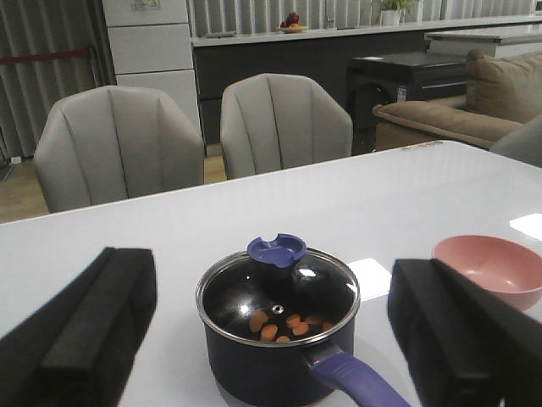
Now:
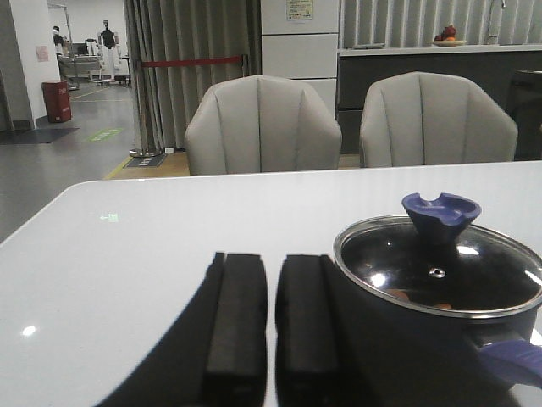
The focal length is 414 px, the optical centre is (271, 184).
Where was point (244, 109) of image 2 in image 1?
[98, 124]
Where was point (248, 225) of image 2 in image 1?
hidden
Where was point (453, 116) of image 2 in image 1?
[300, 113]
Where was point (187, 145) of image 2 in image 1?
[38, 168]
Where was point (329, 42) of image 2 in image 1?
[180, 33]
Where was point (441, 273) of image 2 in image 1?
[281, 309]
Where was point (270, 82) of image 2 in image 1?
[122, 93]
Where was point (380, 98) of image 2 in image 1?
[235, 103]
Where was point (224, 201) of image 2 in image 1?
[90, 240]
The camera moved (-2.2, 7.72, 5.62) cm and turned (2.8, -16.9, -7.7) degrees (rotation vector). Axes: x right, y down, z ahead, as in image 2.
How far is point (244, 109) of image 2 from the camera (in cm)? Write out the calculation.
In image 1: (98, 124)
Lens distortion: small
Corrected for the turn = (98, 124) rotated by (-2.8, 16.9, 7.7) degrees = (237, 135)
Disparity in y = 135 - 109 = 26 px
Pixels from centre = 135 - 184 = -49 px
Depth = (focal length * move down - pixels from centre * move ahead) / disparity = (414 * 7.72 - (-49) * 5.62) / 26 = (3196.08 - (-275.38)) / 26 = 3471.46 / 26 = 133.5 cm
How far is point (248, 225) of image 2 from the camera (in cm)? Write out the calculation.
In image 1: hidden, so can't triangulate
Depth by eye ~ 63.7 cm
